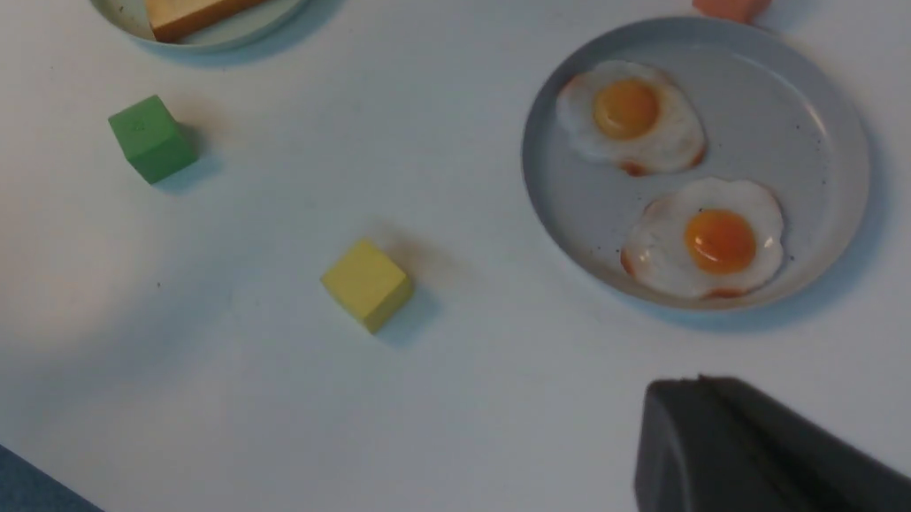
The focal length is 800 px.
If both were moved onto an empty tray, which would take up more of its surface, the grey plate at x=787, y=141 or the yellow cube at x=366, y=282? The grey plate.
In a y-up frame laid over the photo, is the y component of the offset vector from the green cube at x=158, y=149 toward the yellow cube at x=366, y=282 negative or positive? Negative.
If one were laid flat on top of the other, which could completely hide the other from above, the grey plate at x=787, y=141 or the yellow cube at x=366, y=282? The grey plate.
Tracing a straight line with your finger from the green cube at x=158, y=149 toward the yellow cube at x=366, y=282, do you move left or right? Right.
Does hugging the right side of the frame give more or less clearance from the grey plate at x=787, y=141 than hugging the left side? Less.
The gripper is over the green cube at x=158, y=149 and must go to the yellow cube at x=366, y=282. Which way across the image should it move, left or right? Right.
